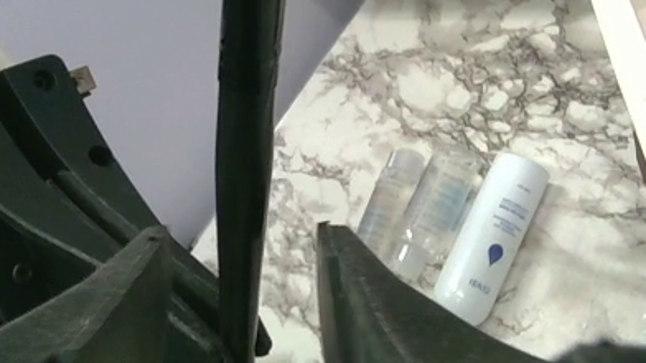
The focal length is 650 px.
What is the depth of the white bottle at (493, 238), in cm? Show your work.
True size ≈ 4.2 cm
Endpoints: (463, 224), (516, 249)
Size in pixels = √((516 − 463)² + (249 − 224)²) = 59 px
Distance from the camera = focal length × true size / size in pixels = 650 × 4.2 / 59 = 46.3 cm
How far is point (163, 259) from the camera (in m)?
0.13
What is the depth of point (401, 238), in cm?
55.0
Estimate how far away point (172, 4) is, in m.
0.79
